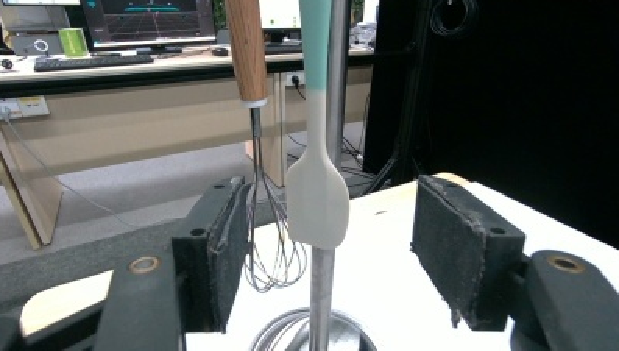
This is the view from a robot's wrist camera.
Question: What depth does the camera see pixel x=538, y=125 at?
Answer: It's about 1.17 metres away.

Question: What depth does the camera see pixel x=25, y=211 at?
Answer: It's about 1.42 metres away.

Question: What depth does the camera see pixel x=63, y=283 at?
Answer: It's about 1.32 metres away.

